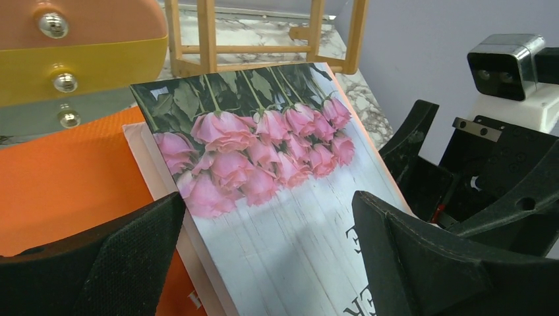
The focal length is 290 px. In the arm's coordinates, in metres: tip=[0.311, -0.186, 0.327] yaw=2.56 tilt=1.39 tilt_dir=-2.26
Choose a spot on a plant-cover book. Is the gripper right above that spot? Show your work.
Plant-cover book: at (270, 155)
Where the gripper would land: (265, 198)
Gap right in the picture ~ 0.003 m
Gap up in the picture ~ 0.027 m
Picture right, in the arm's axes = (cos(yaw), sin(yaw)) = (cos(2.56), sin(2.56)) = (-0.836, 0.549)
Picture up, in the arm's axes = (-sin(yaw), cos(yaw)) = (-0.549, -0.836)
Move = gap right * picture right + gap up * picture up = 0.003 * (-0.836, 0.549) + 0.027 * (-0.549, -0.836) = (-0.017, -0.021) m
Goal = tip + move = (0.311, -0.186) + (-0.017, -0.021) = (0.294, -0.207) m
Length of the move = sqrt((-0.017)**2 + (-0.021)**2) = 0.027 m
Lined up (within 0.02 m)? 0.027 >= 0.02, so no
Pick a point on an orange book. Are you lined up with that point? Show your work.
Orange book: at (70, 169)
Where the gripper would land: (265, 198)
Gap right in the picture ~ -0.093 m
Gap up in the picture ~ 0.014 m
Picture right, in the arm's axes = (cos(yaw), sin(yaw)) = (cos(2.56), sin(2.56)) = (-0.836, 0.549)
Picture up, in the arm's axes = (-sin(yaw), cos(yaw)) = (-0.549, -0.836)
Move = gap right * picture right + gap up * picture up = -0.093 * (-0.836, 0.549) + 0.014 * (-0.549, -0.836) = (0.070, -0.063) m
Goal = tip + move = (0.311, -0.186) + (0.070, -0.063) = (0.381, -0.249) m
Length of the move = sqrt(0.070**2 + (-0.063)**2) = 0.094 m
Lined up (within 0.02 m)? 0.094 >= 0.02, so no
